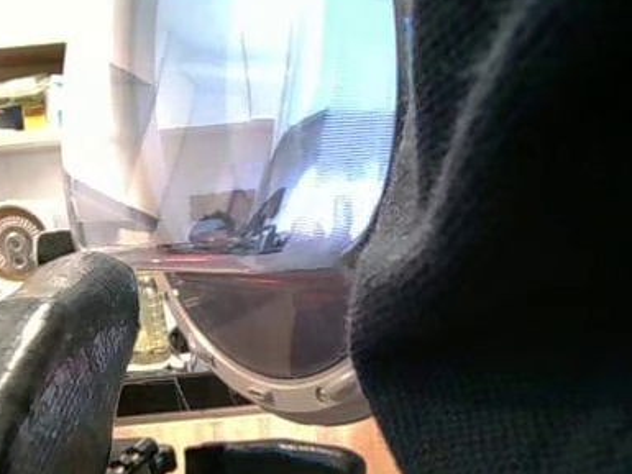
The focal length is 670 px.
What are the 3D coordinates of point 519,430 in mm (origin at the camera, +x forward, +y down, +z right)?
(69, 21, 22)

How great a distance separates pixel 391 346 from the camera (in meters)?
0.076

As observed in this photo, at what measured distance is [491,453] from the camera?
0.232ft

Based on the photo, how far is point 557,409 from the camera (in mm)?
67

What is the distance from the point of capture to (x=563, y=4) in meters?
0.063

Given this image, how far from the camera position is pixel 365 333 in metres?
0.078

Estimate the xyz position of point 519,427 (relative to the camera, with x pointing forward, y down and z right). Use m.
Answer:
(0.069, 0.020, 0.022)

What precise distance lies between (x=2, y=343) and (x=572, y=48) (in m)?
0.064

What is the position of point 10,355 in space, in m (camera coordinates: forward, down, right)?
(0.067, 0.012, -0.031)

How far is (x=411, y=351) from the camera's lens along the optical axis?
0.247ft

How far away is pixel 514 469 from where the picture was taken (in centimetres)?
6.9

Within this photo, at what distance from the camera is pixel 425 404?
2.99 inches

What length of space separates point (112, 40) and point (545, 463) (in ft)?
1.557

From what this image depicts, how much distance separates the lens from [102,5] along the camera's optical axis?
48.6 centimetres
